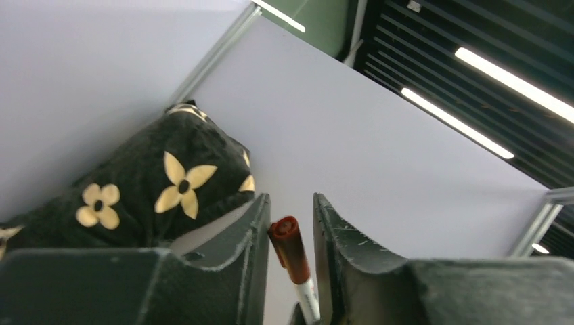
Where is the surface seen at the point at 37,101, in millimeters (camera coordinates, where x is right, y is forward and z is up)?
(-526, 598, 127)

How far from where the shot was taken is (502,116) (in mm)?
2427

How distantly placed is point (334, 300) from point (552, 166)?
335.2 cm

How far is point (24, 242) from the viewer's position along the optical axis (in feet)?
1.928

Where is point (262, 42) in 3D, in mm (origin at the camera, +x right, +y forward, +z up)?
(-92, 930, 381)

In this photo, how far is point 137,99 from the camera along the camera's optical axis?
812 mm

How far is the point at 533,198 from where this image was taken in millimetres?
764

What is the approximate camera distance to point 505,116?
2.406 m

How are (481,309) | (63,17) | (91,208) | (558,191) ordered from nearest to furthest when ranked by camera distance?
(481,309) < (63,17) < (91,208) < (558,191)

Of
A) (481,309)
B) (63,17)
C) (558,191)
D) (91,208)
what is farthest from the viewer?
(558,191)

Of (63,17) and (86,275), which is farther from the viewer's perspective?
(63,17)

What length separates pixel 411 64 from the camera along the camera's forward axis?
8.507 feet

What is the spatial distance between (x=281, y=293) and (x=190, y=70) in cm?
71.8

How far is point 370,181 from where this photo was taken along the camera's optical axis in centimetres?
81.5

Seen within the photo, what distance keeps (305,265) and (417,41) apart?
2611 mm

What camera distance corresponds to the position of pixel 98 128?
0.763 meters

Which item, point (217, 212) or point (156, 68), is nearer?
point (217, 212)

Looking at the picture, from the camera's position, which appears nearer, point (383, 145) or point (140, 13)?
point (140, 13)

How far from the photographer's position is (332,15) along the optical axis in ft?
6.425

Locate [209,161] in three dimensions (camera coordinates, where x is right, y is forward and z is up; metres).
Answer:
(-0.198, 0.702, 0.002)

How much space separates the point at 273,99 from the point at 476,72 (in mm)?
2039

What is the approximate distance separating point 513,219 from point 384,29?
209.9 cm
